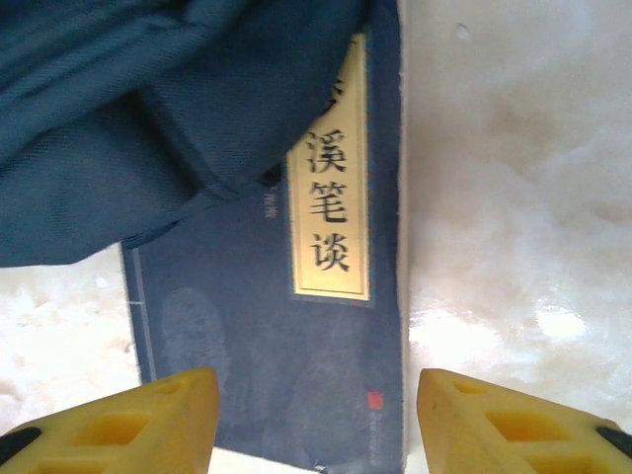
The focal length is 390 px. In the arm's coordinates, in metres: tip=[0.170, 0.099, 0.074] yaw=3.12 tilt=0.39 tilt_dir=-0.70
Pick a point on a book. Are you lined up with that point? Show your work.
Book: at (247, 346)
Spot straight below the gripper: (362, 307)
Gap right in the picture ≈ -0.050 m
Gap up in the picture ≈ -0.025 m
Picture right, in the arm's axes = (cos(yaw), sin(yaw)) = (cos(3.12), sin(3.12)) = (-1.000, 0.022)
Picture up, in the arm's axes = (-sin(yaw), cos(yaw)) = (-0.022, -1.000)
Move = gap right × picture right + gap up × picture up = -0.050 × (-1.000, 0.022) + (-0.025) × (-0.022, -1.000) = (0.051, 0.024) m
Target = tip + move = (0.170, 0.099) + (0.051, 0.024) = (0.221, 0.123) m
Length of the move = √(0.051² + 0.024²) = 0.056 m
Lined up (within 0.02 m)? 0.056 ≥ 0.02, so no
